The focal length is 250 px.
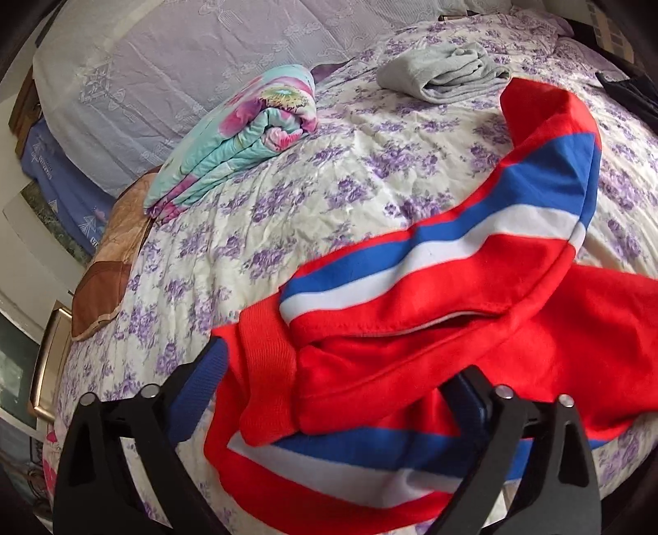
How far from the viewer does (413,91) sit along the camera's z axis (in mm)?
312

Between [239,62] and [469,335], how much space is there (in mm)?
860

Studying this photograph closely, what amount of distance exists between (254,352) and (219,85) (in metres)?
0.832

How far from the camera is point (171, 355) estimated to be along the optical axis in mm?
224

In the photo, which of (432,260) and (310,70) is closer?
(432,260)

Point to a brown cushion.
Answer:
(107,280)

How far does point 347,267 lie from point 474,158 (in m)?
0.195

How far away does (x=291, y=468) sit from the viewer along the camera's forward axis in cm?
8.8

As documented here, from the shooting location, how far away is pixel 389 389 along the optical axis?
3.63 inches

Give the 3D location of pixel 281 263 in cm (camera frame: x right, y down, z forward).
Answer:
(-4.2, -0.6, 23.3)

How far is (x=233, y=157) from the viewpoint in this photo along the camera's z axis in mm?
423

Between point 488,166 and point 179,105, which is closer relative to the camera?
point 488,166

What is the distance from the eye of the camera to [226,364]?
0.120m

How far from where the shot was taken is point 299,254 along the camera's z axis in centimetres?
22.4

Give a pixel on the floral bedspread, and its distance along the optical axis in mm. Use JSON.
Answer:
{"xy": [288, 198], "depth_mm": 289}

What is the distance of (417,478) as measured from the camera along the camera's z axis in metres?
0.070

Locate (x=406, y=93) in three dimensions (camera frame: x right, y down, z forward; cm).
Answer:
(15.0, -33.1, 37.4)

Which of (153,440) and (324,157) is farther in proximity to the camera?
(324,157)

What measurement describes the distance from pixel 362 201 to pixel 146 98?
85.3cm
